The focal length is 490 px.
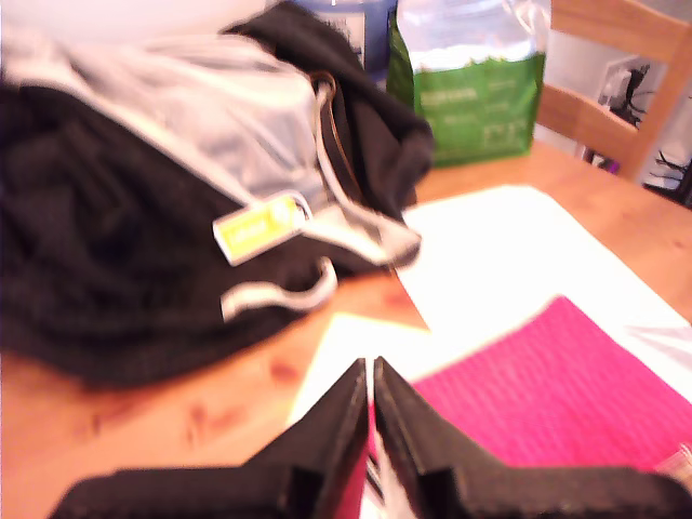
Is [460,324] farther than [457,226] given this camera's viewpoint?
No

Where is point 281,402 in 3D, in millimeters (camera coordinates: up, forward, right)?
(-99, 354, -52)

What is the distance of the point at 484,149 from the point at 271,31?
0.982 feet

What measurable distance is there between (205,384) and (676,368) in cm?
35.7

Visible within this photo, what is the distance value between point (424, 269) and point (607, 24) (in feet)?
1.457

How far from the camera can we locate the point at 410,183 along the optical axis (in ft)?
1.750

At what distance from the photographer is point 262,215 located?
0.486 metres

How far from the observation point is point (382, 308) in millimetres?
426

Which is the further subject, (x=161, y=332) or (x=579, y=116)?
(x=579, y=116)

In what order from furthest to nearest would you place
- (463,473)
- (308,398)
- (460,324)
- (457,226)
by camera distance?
(457,226)
(460,324)
(308,398)
(463,473)

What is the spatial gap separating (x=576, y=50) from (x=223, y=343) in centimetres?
67.8

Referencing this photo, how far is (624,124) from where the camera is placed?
66.7cm

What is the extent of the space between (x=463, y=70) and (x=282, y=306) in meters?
0.350

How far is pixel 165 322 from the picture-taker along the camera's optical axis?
37.2 centimetres

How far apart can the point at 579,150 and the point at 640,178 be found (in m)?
0.097

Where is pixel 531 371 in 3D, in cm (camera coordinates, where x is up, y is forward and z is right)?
(-7.8, 36.3, 13.2)

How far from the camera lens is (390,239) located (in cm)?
47.9

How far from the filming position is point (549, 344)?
385 millimetres

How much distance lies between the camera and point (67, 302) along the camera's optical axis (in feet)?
1.185

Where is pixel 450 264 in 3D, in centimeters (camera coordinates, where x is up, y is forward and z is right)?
(0.1, 47.0, 9.3)

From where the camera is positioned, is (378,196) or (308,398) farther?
(378,196)

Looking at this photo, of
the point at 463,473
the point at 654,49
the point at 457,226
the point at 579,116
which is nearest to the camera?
the point at 463,473

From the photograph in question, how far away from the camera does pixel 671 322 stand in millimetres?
411
